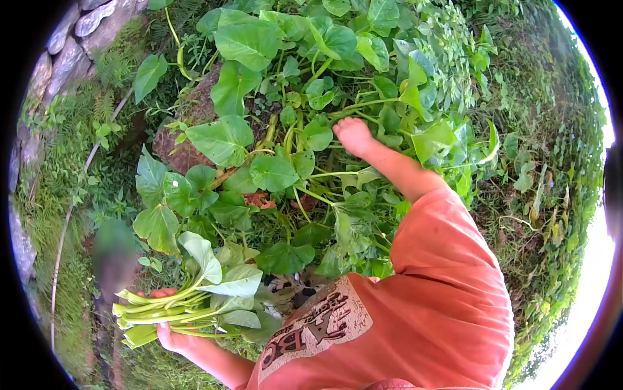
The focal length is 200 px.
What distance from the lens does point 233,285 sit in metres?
0.27

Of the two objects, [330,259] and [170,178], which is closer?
[170,178]

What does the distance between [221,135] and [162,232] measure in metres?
0.26

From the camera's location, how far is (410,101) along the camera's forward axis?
346mm

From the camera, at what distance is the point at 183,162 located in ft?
1.59

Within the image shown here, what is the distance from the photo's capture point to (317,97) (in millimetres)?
453

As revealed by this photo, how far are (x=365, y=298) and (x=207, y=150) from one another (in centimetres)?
38.8

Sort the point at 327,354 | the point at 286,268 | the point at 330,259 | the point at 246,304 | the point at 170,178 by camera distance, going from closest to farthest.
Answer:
the point at 327,354 → the point at 246,304 → the point at 170,178 → the point at 286,268 → the point at 330,259

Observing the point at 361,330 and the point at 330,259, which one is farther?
the point at 330,259

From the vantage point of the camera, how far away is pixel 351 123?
0.47m

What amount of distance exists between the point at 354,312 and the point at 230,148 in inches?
15.00

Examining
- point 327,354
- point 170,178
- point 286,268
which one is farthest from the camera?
point 286,268

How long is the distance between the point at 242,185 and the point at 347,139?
0.28 meters

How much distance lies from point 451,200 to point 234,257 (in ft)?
1.30

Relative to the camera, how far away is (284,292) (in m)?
0.60

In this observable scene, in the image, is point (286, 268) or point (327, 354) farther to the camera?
point (286, 268)

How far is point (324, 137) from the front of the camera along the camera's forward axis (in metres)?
0.47

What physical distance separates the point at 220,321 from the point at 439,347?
1.151 feet

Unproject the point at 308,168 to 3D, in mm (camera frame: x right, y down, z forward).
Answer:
(-12, -54, 443)

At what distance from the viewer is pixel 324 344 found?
0.20 meters

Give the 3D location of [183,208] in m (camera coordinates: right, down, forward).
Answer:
(-0.285, 0.033, 0.367)

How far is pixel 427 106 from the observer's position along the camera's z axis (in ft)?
1.21

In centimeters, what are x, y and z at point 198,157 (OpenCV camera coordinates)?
(-33.8, -10.2, 50.6)
